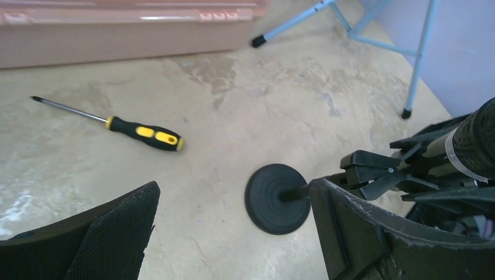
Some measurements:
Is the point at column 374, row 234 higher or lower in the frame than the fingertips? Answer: lower
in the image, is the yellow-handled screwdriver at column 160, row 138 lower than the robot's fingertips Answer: no
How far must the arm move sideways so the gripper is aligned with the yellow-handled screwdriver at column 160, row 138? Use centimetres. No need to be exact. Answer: left 11 centimetres
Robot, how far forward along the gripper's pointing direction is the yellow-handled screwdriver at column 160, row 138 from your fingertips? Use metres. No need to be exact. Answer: 0.15 metres
